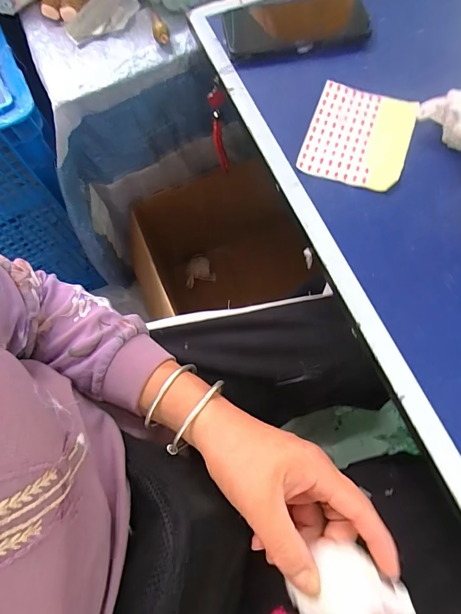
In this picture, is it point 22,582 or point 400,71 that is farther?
point 400,71

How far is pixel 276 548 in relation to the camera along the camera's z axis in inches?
9.15

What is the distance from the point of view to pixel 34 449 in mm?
215

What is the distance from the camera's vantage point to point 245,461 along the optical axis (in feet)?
0.837

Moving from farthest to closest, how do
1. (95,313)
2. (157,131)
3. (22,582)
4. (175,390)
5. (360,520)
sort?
(157,131), (95,313), (175,390), (360,520), (22,582)

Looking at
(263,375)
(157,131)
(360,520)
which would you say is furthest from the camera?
(157,131)

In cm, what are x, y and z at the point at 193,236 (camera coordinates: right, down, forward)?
(-8.7, -16.4, 84.1)

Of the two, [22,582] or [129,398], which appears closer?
[22,582]

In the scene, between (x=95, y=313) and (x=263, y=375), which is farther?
(x=263, y=375)

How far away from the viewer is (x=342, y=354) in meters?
0.381

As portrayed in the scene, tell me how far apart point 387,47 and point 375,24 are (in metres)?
0.030

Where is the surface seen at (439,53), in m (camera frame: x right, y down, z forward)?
(0.240, -0.293, 0.415)

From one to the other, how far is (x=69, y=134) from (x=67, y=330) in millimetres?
316

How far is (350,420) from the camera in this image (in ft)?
2.678

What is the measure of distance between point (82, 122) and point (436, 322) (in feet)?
1.590

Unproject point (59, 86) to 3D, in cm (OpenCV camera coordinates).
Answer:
(-21.8, -28.1, 45.1)

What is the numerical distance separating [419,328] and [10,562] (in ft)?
1.031

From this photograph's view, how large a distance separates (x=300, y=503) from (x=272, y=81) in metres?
0.435

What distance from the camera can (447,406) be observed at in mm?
299

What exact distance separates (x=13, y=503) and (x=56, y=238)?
589 millimetres

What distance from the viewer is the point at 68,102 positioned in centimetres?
45.1

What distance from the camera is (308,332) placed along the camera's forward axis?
1.289 ft

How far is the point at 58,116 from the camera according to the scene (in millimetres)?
463
